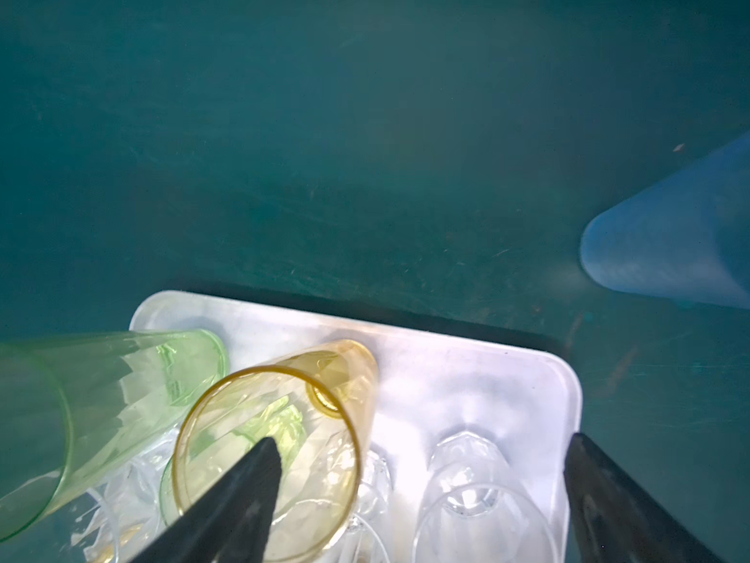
Question: how far left-right is the green tumbler relative to the hand
(in inches) No need to be exact. Format: JSON Count right as positive.
Answer: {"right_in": -6}

Question: From the wrist camera view, is the tray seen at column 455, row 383 on the gripper's left side? Format: JSON
Answer: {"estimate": false}

